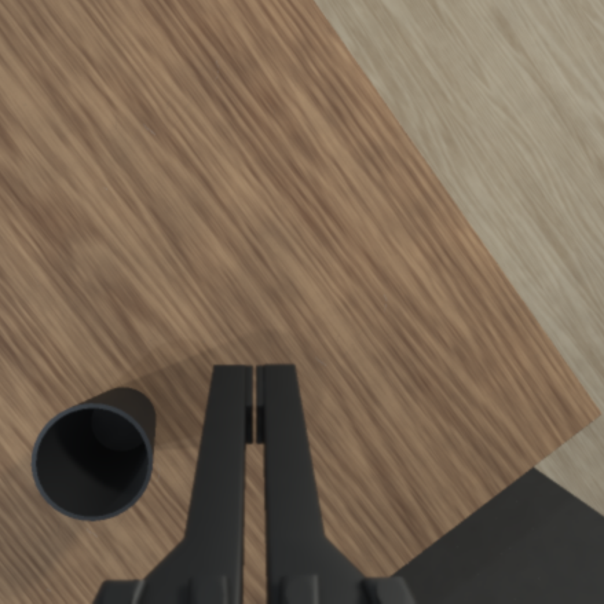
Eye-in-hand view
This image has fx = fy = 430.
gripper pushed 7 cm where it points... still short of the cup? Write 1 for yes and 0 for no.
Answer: 1
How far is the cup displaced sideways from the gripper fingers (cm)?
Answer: left by 12.5
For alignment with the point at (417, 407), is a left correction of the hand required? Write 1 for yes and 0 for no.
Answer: 0
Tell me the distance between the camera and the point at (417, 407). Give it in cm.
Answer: 37.3
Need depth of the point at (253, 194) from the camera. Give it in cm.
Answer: 36.0
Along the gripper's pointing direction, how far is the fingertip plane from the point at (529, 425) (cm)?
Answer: 15.9
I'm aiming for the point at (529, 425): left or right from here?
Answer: right
